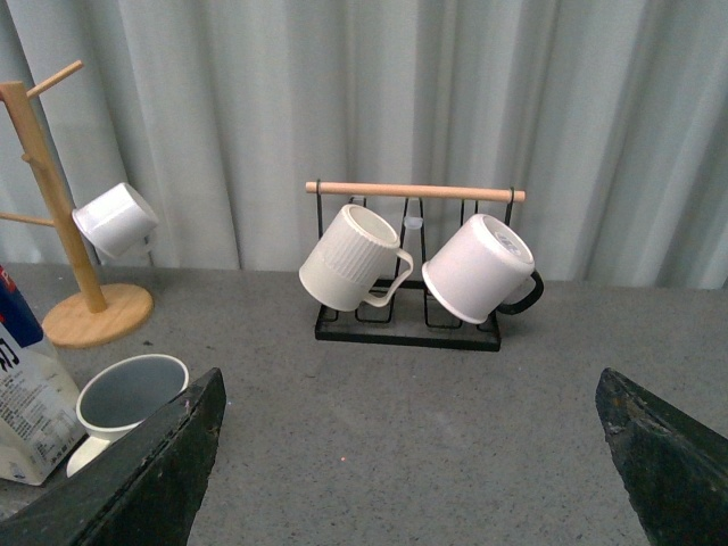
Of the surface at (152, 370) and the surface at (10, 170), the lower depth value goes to the surface at (152, 370).
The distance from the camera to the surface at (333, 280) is 49 cm.
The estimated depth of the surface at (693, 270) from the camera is 67 cm.
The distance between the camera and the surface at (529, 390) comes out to 48 cm.
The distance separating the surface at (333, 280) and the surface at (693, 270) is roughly 56 cm.
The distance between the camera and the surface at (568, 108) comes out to 59 cm.
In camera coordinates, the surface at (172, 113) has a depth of 57 cm.
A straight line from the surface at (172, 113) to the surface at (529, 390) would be 54 cm long.
